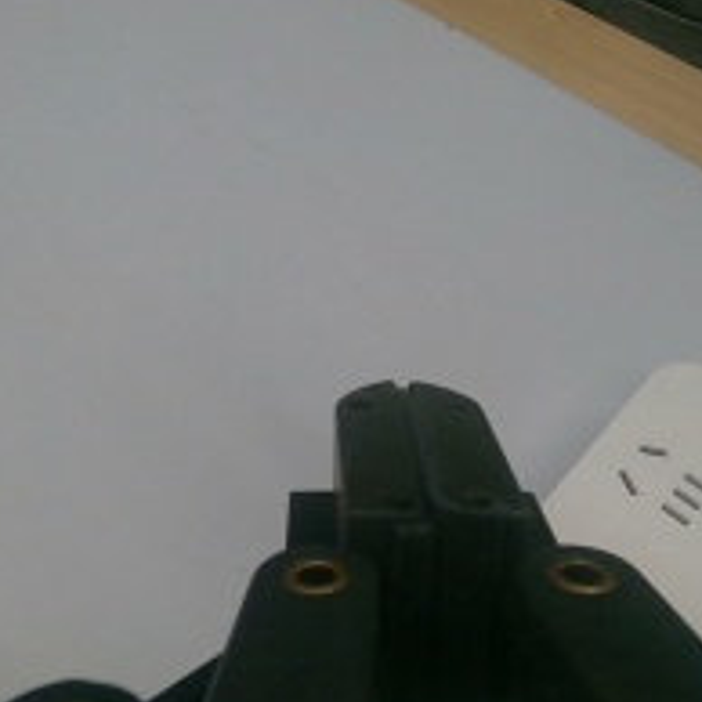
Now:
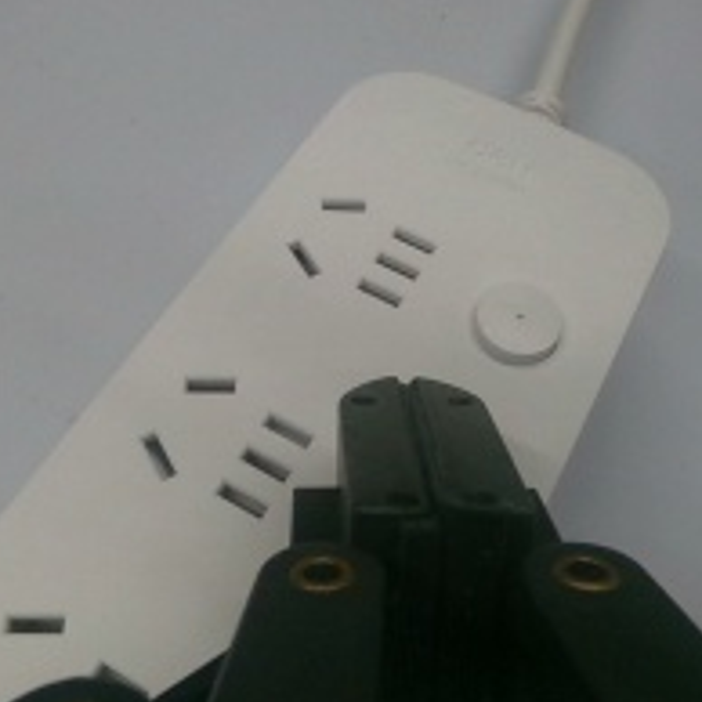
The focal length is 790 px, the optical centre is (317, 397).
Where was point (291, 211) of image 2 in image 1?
[620, 449]
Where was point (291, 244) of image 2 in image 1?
[620, 471]
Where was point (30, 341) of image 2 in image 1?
hidden
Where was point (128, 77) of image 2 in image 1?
[476, 311]
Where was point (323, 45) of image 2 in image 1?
[610, 307]
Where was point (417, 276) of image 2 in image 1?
[699, 508]
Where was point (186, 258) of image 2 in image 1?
[516, 451]
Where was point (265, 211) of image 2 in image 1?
[604, 446]
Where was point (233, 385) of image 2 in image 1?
hidden
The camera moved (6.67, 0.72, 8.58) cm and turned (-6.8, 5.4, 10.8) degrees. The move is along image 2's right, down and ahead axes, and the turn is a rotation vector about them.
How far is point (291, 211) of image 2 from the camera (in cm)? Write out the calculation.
Same point in image 1: (620, 449)
Lens distortion: small
Corrected for the turn = (620, 449) rotated by (6.8, -5.4, -10.8) degrees = (534, 306)
Parallax in x = 534 - 291 = 243 px
Pixels from centre = 534 - 317 = 217 px
Depth = (focal length · move right - pixels from centre · move ahead) / parallax = (790 · 6.67 - 217 · 8.58) / 243 = (5269.3 - 1861.86) / 243 = 3407.44 / 243 = 14.0 cm
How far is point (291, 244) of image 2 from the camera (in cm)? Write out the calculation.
Same point in image 1: (620, 471)
Lens distortion: small
Corrected for the turn = (620, 471) rotated by (6.8, -5.4, -10.8) degrees = (537, 327)
Parallax in x = 537 - 291 = 246 px
Pixels from centre = 537 - 317 = 220 px
Depth = (focal length · move right - pixels from centre · move ahead) / parallax = (790 · 6.67 - 220 · 8.58) / 246 = (5269.3 - 1887.6) / 246 = 3381.7 / 246 = 13.7 cm
